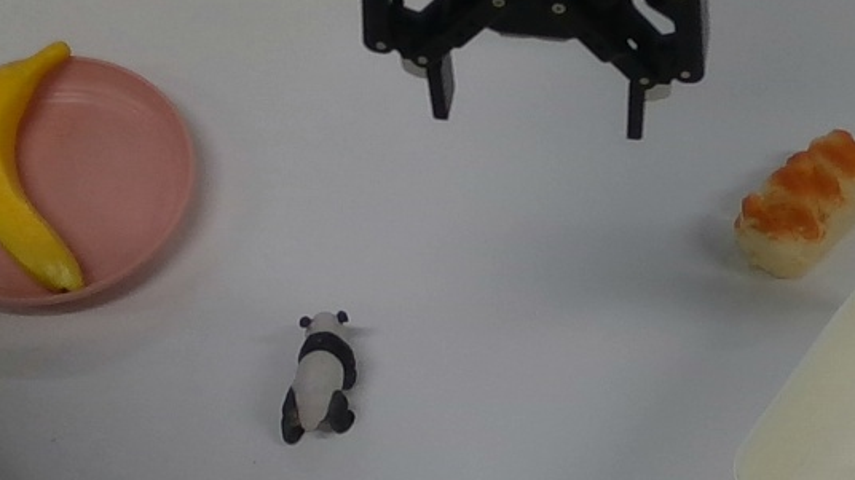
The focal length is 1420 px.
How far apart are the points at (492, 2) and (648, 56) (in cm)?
7.8
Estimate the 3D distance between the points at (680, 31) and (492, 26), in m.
0.082
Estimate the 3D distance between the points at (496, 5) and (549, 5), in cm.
2.2
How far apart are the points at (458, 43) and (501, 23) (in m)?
0.021
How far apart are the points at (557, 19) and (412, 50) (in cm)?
7.6
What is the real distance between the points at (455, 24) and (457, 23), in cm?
0.1
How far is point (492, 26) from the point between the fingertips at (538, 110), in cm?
6.9
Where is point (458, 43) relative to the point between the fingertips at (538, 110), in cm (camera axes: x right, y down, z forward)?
-3.3, -1.5, -6.0
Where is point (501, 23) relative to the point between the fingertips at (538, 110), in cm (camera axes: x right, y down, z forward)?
-1.4, -2.3, -6.5
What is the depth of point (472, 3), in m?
0.593
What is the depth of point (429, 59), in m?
0.637
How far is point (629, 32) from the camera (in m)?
0.618
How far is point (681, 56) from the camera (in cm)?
61.4
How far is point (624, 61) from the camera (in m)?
0.622
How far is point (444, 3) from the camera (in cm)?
62.1
